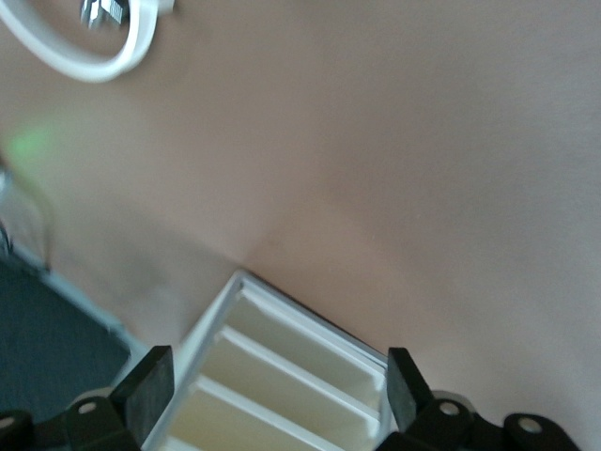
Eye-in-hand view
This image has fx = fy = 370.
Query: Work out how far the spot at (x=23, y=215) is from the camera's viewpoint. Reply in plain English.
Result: The spot at (x=23, y=215) sits about 59.5 cm away.
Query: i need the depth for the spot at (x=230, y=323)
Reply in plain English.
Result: I'd estimate 48.9 cm.
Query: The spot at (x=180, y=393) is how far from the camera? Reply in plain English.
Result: I'd say 38.6 cm.
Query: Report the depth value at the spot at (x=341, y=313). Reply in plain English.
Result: Around 50.9 cm.
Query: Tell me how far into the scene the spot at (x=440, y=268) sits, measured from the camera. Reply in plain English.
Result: It's about 39.9 cm away.
